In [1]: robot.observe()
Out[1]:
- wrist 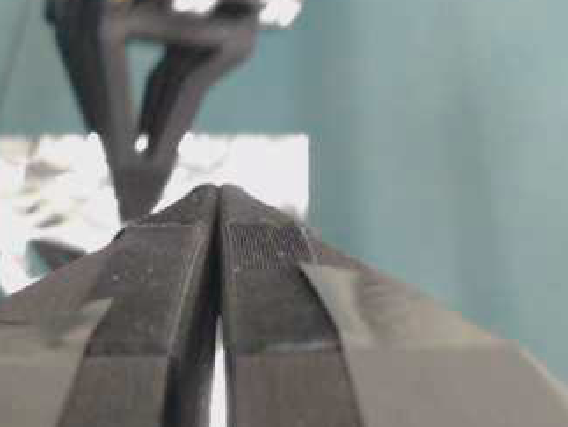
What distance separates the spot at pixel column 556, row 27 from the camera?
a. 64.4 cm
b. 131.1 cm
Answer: a
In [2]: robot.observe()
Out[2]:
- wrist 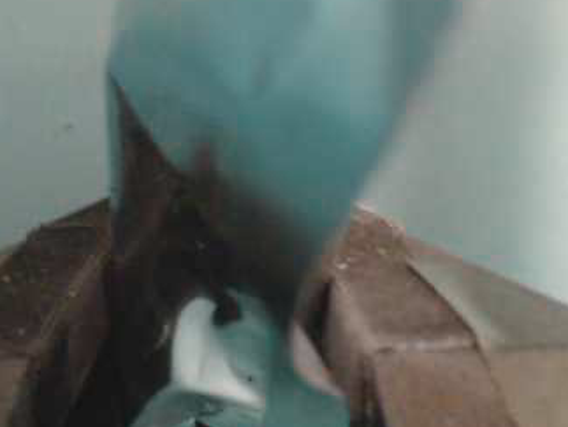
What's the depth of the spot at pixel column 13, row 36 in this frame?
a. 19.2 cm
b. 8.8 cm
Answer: a
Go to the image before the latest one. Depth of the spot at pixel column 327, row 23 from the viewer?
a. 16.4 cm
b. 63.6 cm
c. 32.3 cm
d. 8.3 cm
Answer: b
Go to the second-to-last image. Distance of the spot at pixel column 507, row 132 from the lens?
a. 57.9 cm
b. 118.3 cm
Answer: a
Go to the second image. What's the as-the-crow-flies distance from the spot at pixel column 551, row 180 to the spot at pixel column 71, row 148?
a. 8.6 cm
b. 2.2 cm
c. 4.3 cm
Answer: a
